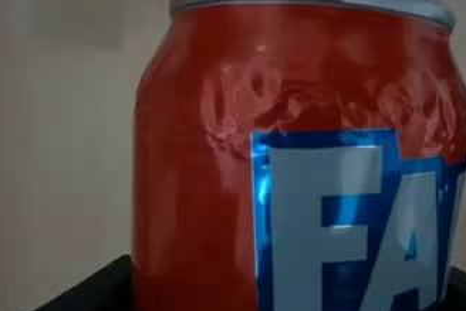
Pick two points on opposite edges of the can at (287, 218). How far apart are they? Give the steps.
Physical size ~ 5.6 cm
Endpoints: (134, 216), (455, 221)
Size in the image = sqrt((455 - 134)**2 + (221 - 216)**2) = 321 px
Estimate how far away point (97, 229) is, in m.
0.220
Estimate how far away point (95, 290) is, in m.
0.082
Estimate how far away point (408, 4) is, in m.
0.071
